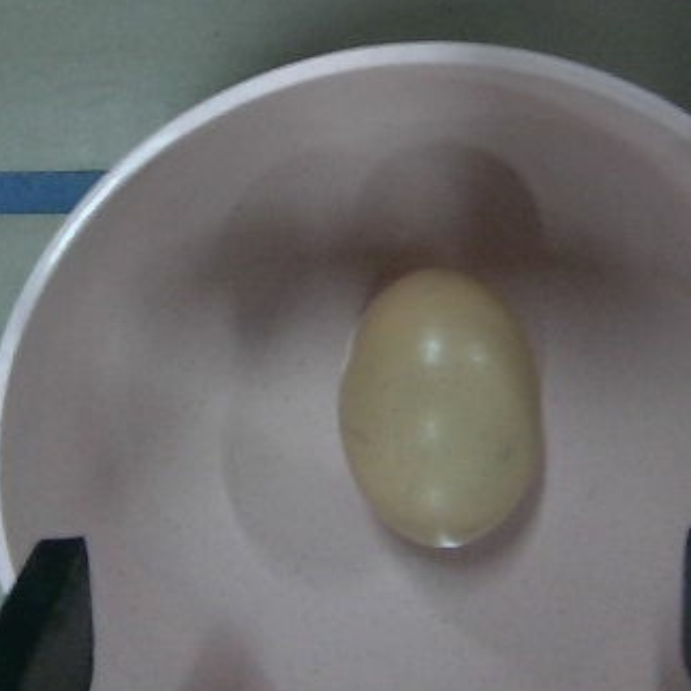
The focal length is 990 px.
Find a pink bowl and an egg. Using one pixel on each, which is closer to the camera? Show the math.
Pink bowl: pixel (161, 416), depth: about 21.6 cm
Egg: pixel (441, 437), depth: about 19.5 cm
Comparison: 19.5 < 21.6
Answer: egg
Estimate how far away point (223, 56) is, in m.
0.223
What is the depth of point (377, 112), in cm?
18.7
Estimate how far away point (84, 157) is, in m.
0.228
